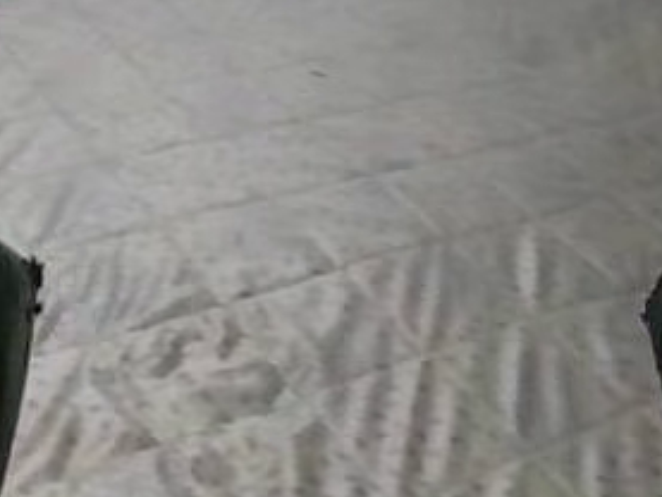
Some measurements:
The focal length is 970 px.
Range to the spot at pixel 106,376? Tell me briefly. Looks like 0.587 m.
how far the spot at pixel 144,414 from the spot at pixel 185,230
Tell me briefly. About 0.179 m, straight-line.
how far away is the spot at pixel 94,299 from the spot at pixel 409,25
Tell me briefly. Around 0.542 m.
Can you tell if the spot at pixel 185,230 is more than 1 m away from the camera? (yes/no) no
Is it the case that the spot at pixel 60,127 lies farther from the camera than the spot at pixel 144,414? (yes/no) yes
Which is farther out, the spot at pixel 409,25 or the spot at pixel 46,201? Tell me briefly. The spot at pixel 409,25, I'd say.
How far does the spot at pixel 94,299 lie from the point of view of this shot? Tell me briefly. Somewhere near 0.637 m.
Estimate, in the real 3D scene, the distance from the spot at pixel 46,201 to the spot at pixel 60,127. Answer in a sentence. They're about 0.101 m apart.
